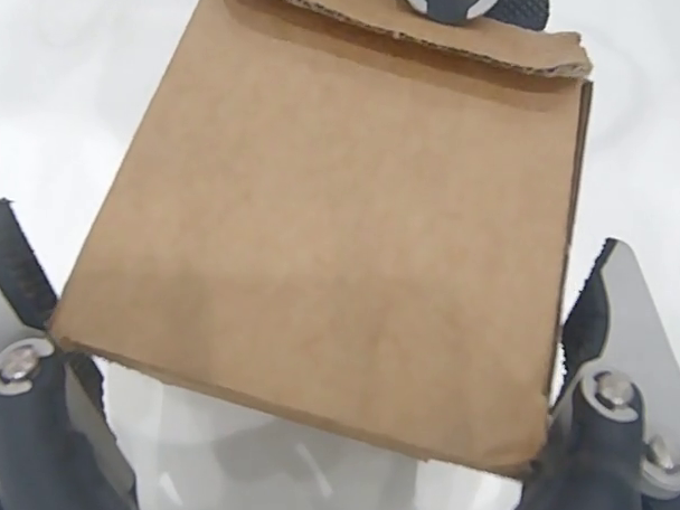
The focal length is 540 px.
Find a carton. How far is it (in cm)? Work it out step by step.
Location: (337, 224)
Edges: (127, 152), (567, 264)
Span in pixels = sqrt((567 - 127)^2 + (264 - 152)^2) = 454 px
Real span ≈ 8.2 cm
Depth = focal length * real span / span in pixels = 540 * 8.2 / 454 = 9.8 cm
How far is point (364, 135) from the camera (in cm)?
10.0
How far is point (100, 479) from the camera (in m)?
0.07
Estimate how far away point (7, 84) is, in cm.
19.0
